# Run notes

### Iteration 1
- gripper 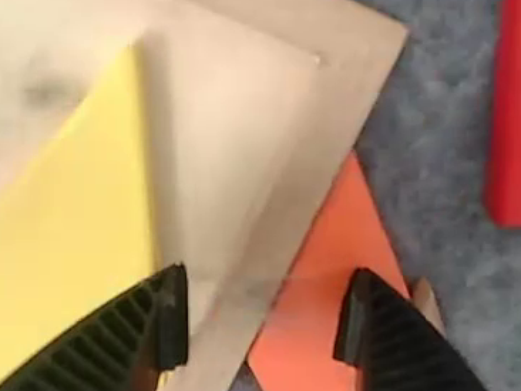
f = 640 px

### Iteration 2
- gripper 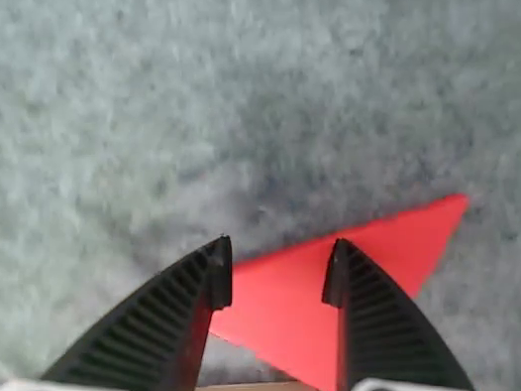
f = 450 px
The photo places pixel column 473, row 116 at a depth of 124mm.
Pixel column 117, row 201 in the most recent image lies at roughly 141mm from the camera.
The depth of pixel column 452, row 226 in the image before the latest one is 139mm.
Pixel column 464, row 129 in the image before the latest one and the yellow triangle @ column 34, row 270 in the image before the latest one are 94mm apart.
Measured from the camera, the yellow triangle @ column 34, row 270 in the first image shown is 137mm away.
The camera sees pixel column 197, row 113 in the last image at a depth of 133mm.
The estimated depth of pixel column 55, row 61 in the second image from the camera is 134mm.
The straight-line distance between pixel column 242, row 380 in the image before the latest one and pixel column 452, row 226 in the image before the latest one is 59mm.
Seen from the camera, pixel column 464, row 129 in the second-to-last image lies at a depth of 130mm.
